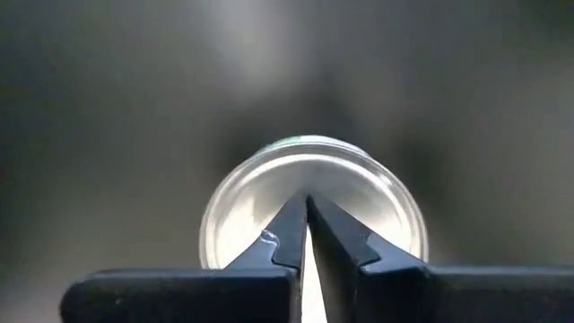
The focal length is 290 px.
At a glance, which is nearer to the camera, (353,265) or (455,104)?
(353,265)

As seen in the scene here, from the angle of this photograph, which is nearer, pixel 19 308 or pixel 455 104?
pixel 455 104

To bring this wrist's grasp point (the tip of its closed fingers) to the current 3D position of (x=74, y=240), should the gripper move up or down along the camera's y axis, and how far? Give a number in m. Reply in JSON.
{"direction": "down", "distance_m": 0.026}

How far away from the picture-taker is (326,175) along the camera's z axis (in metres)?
0.11

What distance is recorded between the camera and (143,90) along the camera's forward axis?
5.62 inches

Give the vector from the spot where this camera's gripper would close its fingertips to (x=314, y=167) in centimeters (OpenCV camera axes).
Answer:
(0.0, -1.6, 0.0)

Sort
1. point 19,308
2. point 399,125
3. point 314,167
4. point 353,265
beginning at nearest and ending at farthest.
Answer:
1. point 353,265
2. point 314,167
3. point 399,125
4. point 19,308

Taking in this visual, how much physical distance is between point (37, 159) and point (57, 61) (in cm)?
5.5

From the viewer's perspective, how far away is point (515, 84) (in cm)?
12.6

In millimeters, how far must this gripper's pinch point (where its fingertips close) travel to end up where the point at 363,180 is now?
22

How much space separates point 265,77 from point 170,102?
1.92 inches

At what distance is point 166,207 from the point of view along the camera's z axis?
0.15 metres

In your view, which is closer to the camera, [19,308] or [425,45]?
[425,45]

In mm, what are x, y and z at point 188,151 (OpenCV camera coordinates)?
(-49, -5, 147)

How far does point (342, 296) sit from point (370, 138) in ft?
0.28

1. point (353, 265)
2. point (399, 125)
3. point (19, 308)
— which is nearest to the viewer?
point (353, 265)

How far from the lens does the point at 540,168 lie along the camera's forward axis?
0.432 ft

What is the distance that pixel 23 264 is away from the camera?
0.17 m

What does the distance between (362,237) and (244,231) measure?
0.195 ft

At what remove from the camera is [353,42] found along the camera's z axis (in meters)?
0.13

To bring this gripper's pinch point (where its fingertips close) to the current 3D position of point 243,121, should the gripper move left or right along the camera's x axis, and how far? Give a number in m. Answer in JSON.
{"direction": "left", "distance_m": 0.031}

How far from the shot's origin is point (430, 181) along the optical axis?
5.43 inches

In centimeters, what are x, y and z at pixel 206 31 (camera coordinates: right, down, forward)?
(-3.7, -6.0, 13.4)

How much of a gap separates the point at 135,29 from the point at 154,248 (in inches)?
4.48

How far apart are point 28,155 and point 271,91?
13.8 centimetres

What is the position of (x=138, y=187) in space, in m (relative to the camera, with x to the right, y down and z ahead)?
(-0.078, 0.014, 0.154)

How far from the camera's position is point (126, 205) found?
0.16m
